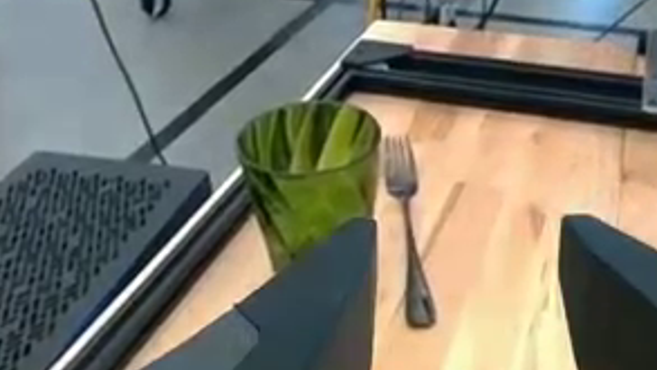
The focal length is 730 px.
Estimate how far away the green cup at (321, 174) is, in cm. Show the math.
Real size ≈ 8.1 cm
Endpoints: (252, 197), (378, 156)
Apparent size = √((378 − 252)² + (197 − 156)²) = 133 px
Depth = focal length × real size / apparent size = 730 × 8.1 / 133 = 44.5 cm
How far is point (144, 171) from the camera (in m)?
0.90
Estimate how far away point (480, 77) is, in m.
0.74
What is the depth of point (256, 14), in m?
2.95
